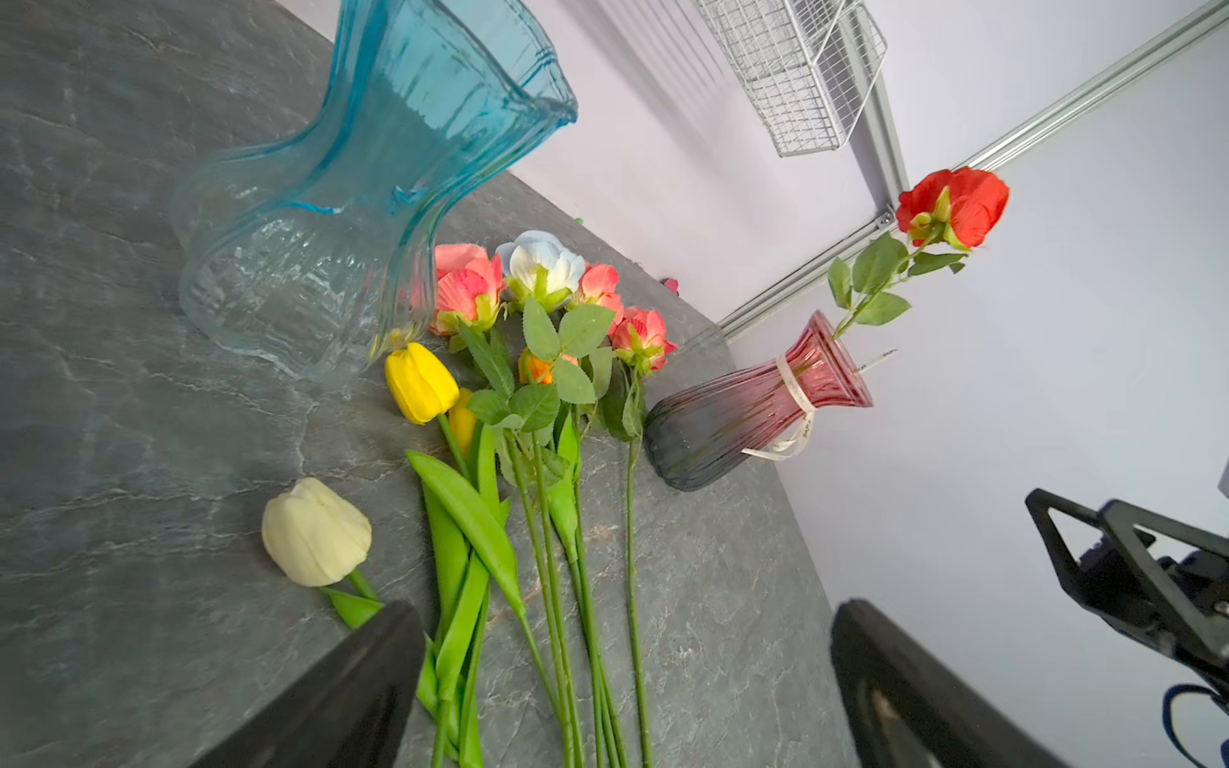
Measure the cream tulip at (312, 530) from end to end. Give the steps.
Actual size ≈ 4.3 cm
Edge pixels: (280, 494), (349, 572)
Size in pixels = sqrt((349 - 280)^2 + (572 - 494)^2) = 104 px
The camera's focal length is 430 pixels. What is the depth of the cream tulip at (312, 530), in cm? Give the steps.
Depth = focal length * actual size / size in pixels = 430 * 4.3 / 104 = 17.8 cm
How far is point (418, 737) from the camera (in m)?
0.207
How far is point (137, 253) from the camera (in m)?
0.207
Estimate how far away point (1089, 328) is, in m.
0.615
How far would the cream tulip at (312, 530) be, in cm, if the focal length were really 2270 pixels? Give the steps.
Depth = focal length * actual size / size in pixels = 2270 * 4.3 / 104 = 93.9 cm
